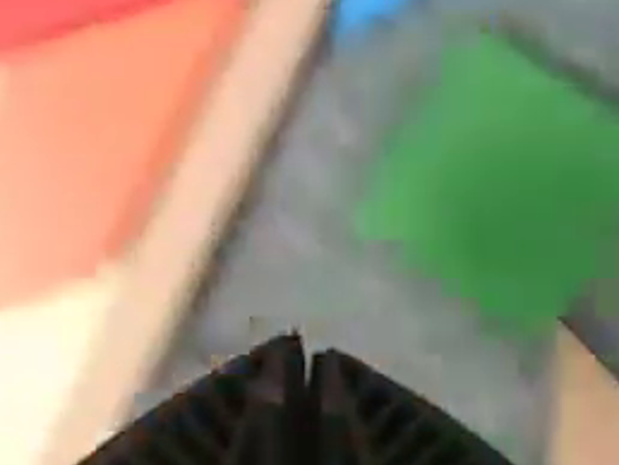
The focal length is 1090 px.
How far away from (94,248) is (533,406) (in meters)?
0.074

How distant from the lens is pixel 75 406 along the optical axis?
16.8cm

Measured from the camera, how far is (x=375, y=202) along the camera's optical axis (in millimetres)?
161

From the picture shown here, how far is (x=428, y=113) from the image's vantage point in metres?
0.158

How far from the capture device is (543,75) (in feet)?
0.516

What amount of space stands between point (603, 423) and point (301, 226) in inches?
2.20

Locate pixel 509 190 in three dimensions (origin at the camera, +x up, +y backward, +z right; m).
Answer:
(0.006, -0.160, 0.030)

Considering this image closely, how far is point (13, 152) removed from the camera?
0.536ft

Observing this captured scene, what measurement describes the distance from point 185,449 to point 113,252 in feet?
0.206

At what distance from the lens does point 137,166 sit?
0.162 meters

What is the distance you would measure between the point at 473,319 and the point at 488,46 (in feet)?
0.147

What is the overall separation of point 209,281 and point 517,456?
0.058m

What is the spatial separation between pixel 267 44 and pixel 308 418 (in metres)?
0.059

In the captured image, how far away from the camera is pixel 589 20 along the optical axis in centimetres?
16.4

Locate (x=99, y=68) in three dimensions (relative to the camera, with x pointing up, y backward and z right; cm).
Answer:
(2.4, -16.0, -3.1)

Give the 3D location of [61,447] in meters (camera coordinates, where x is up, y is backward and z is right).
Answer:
(-0.033, -0.170, -0.038)

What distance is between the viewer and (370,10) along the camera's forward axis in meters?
0.156

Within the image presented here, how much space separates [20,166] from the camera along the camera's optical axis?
0.164 m
